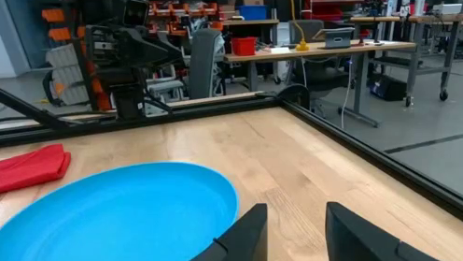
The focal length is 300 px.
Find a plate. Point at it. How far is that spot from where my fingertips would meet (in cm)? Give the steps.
Where the fingertips would meet: at (296, 215), depth ≈ 10.9 cm
Plate: at (129, 222), depth ≈ 35.7 cm
Ahead = object depth - fingertip depth = 35.7 - 10.9 = 24.8 cm
Right of the fingertips ≈ -17.4 cm
Down from the fingertips ≈ 5.1 cm
Total distance = √(ahead² + right² + down²) = √(24.8² + (-17.4)² + 5.1²) = 30.7 cm
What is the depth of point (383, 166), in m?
0.463
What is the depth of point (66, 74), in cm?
231.2
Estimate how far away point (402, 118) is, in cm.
322.5
